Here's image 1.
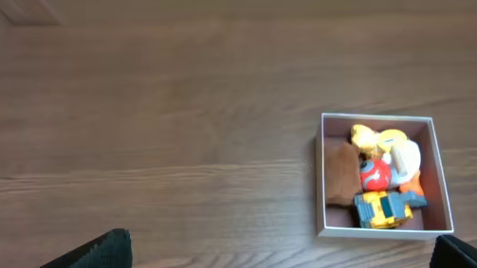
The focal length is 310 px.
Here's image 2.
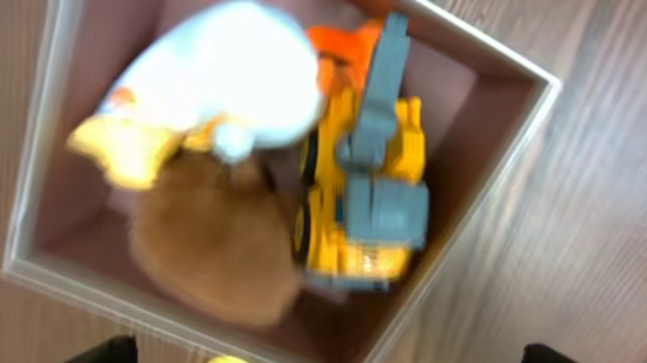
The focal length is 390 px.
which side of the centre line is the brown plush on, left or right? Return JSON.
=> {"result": "left"}
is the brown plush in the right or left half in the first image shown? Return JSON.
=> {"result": "right"}
